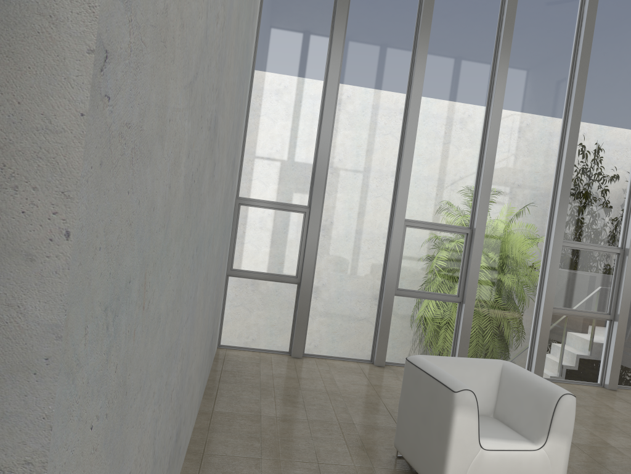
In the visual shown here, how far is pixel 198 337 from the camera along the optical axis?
3144 mm

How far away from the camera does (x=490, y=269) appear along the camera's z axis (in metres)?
6.16

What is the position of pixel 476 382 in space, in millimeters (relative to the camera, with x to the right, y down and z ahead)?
(1061, 960, 3599)

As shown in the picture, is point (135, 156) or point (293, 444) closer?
point (135, 156)

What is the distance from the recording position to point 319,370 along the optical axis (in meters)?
5.49

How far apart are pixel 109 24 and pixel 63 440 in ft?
2.05

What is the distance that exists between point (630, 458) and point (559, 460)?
149 cm

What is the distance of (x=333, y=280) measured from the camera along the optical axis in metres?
5.97

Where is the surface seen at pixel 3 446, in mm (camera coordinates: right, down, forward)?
(-438, 294, 767)

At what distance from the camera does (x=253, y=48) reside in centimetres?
554

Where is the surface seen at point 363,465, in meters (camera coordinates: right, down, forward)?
(0.30, 1.45, 3.49)

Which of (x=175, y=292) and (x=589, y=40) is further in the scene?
(x=589, y=40)

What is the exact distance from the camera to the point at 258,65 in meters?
5.77

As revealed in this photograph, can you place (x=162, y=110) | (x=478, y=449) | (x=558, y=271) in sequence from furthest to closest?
(x=558, y=271)
(x=478, y=449)
(x=162, y=110)

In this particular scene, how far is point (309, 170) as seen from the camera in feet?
19.3

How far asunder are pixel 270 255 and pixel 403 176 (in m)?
1.67

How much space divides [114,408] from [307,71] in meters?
5.14

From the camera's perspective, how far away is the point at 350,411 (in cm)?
444

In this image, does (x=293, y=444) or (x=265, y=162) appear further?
(x=265, y=162)

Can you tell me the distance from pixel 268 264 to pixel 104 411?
482 centimetres

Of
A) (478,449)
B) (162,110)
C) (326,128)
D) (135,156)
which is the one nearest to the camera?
(135,156)

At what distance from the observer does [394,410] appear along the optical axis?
4588 mm

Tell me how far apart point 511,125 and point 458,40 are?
111cm
